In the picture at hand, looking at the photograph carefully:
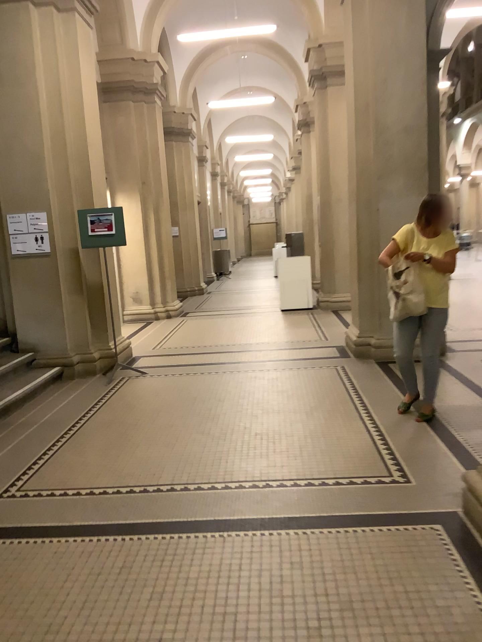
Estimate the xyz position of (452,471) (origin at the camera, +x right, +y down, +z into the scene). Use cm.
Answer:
(121, 88, 310)

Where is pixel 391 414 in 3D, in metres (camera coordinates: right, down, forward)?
(1.15, 0.73, 4.12)

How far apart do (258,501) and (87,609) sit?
1.05 m

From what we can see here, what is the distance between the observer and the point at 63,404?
4895 mm

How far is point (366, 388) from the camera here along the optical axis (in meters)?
4.77

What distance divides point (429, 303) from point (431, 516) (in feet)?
5.56

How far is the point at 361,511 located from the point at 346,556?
40 centimetres

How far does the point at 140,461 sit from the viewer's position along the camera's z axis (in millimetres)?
3514

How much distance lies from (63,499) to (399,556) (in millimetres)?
1857

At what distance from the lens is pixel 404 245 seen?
3881 millimetres

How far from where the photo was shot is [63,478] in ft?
10.9

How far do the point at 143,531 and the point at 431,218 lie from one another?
282cm

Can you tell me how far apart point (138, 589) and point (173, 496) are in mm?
791

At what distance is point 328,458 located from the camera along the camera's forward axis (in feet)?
11.1

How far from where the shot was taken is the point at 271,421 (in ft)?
13.4

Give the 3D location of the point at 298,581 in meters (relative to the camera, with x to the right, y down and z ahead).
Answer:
(0.23, 1.08, 2.20)

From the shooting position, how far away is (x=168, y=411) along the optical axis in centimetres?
447

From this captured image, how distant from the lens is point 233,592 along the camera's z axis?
217cm
